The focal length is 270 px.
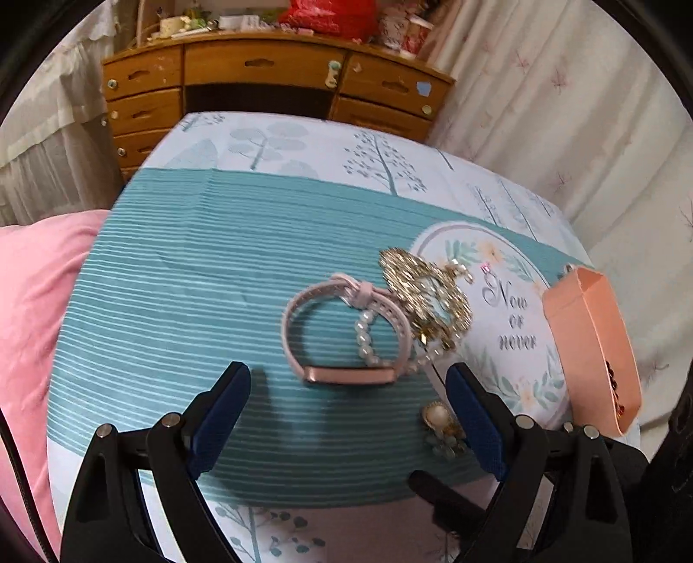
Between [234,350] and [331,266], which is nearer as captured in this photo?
[234,350]

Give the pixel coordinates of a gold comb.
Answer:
[427, 299]

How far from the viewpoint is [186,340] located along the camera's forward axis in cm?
12.2

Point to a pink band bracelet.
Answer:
(347, 338)

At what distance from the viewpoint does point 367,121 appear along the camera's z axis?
0.734 metres

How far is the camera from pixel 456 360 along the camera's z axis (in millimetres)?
157

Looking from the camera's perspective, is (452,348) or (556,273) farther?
(556,273)

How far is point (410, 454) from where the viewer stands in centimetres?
12.1

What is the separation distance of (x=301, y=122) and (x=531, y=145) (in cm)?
55.1

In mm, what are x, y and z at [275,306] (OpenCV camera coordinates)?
(-39, 7, 146)

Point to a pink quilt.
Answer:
[30,312]

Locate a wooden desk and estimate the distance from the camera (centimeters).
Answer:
(269, 82), 58.0 centimeters

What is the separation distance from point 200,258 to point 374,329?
0.116m

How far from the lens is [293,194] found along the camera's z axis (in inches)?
7.69

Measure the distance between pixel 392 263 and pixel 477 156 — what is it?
0.610 m

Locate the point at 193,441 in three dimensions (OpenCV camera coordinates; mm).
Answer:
(-46, 45, 62)

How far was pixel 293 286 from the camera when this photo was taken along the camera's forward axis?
15.5cm

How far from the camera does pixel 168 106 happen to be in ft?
1.822

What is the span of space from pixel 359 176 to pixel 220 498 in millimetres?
258

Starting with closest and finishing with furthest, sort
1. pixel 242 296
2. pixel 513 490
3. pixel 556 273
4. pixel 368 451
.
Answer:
1. pixel 513 490
2. pixel 368 451
3. pixel 242 296
4. pixel 556 273

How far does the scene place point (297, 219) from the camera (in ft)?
0.599
